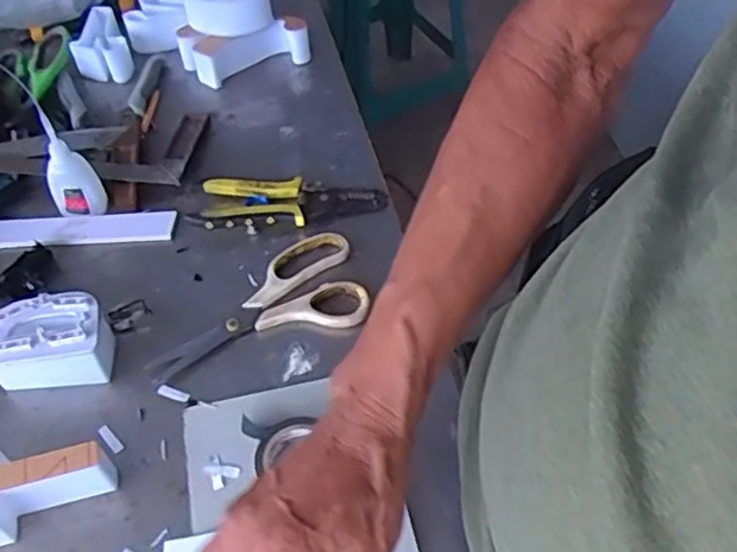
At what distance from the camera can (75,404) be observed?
0.539 metres

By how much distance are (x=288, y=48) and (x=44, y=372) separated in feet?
1.441

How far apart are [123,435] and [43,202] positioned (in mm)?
266

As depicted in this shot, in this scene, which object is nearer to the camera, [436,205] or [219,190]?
[436,205]

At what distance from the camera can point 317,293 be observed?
579 millimetres

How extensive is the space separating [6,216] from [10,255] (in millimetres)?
50

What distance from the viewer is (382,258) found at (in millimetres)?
626

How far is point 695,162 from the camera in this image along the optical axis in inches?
11.12

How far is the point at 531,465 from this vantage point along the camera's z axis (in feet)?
0.959

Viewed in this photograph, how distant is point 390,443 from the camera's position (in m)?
0.351

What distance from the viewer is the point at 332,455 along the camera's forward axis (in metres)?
0.345

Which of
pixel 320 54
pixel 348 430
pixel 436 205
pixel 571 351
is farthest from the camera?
pixel 320 54

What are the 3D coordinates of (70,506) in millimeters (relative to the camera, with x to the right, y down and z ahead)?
(-202, 156, 490)

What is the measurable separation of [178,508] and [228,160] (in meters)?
0.325

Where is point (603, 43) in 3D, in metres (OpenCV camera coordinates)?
(0.122, -0.122, 0.382)

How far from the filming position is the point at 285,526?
31.9 centimetres

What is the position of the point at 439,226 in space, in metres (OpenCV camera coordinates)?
(0.037, -0.027, 0.387)

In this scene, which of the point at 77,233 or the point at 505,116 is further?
the point at 77,233

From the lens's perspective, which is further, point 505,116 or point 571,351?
point 505,116

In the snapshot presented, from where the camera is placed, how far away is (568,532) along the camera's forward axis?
0.901 ft

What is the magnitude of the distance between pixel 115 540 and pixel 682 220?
39.5cm

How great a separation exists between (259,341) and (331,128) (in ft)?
0.852

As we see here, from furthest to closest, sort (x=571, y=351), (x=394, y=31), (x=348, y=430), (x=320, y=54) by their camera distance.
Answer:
(x=394, y=31) → (x=320, y=54) → (x=348, y=430) → (x=571, y=351)
